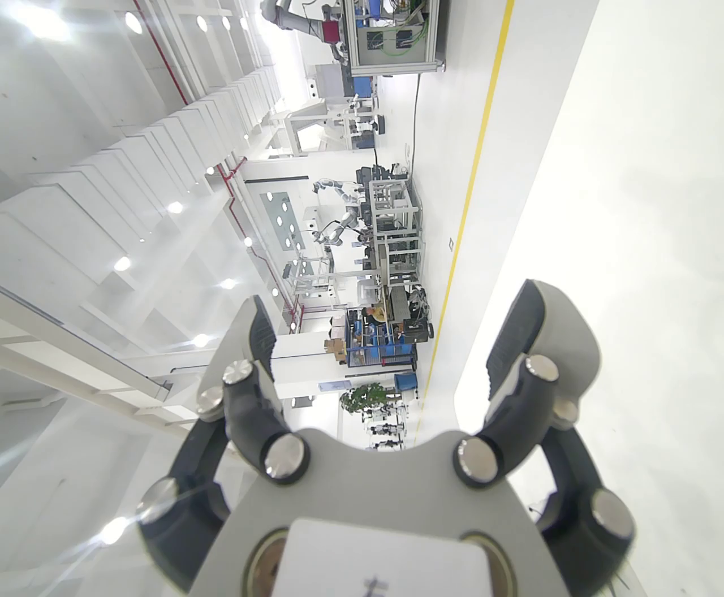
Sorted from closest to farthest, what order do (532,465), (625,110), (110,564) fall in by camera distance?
(625,110) < (532,465) < (110,564)

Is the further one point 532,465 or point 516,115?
point 516,115

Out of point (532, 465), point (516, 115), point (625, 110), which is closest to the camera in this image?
point (625, 110)

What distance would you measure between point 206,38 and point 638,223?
736.3cm

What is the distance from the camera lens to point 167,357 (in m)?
4.229

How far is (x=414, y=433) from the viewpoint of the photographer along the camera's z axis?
6.151 metres

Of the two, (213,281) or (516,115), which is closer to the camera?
(516,115)

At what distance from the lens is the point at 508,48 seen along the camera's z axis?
1.485m

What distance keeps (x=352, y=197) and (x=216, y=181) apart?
10.899 feet

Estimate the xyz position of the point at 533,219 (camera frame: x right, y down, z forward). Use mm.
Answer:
(202, -81, 338)

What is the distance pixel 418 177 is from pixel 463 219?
1.942m

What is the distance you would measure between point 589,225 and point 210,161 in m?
5.408

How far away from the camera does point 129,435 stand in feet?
13.694

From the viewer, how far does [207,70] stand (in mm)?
4967

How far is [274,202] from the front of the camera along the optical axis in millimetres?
6423

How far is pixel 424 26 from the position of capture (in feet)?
7.486

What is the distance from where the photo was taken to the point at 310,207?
642.7cm

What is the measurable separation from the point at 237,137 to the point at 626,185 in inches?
241.38

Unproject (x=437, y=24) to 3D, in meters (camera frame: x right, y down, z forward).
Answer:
(0.497, -2.363, 2.331)

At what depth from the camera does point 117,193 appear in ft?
9.647

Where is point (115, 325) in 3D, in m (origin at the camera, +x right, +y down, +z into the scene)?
(-3.438, 0.586, 3.226)

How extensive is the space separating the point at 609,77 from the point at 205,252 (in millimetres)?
5977
